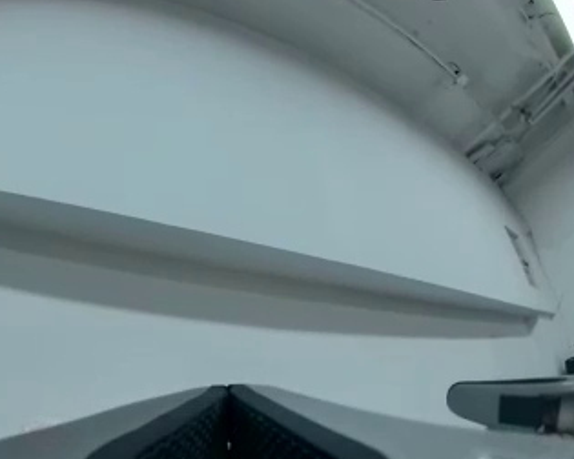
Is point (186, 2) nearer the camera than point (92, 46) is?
no
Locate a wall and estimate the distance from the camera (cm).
(174, 119), 70 cm
